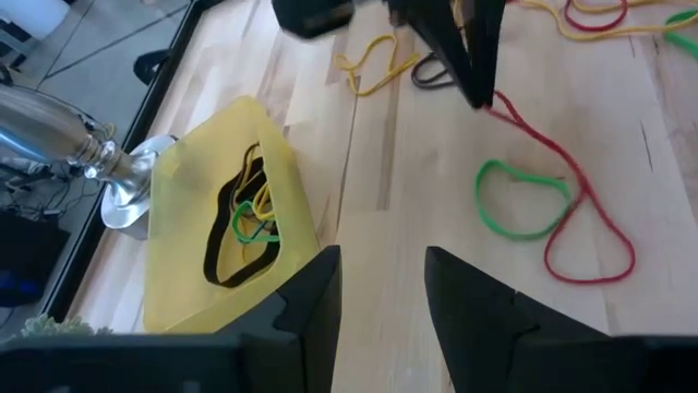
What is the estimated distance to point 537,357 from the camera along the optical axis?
0.052 m

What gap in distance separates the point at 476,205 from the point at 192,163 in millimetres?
277

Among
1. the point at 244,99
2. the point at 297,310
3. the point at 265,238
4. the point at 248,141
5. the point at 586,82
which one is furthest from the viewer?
the point at 248,141

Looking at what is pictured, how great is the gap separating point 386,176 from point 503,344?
0.233 metres

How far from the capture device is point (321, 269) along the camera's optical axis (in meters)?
0.088

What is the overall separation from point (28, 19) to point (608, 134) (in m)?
5.699

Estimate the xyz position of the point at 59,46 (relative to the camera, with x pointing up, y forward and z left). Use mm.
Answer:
(1907, 4347, 3643)

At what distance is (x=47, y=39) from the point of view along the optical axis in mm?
4663

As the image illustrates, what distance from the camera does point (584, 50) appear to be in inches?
10.12

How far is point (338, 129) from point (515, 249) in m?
0.194

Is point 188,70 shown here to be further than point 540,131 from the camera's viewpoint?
Yes

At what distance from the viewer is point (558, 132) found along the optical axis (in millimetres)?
239

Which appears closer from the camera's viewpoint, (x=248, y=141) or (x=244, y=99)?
(x=244, y=99)

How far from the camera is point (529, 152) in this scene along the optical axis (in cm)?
24.3

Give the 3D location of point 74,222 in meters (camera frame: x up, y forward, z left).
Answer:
(-0.151, 2.368, 1.881)

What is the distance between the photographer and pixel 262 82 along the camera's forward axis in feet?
1.450

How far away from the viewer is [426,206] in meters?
0.262
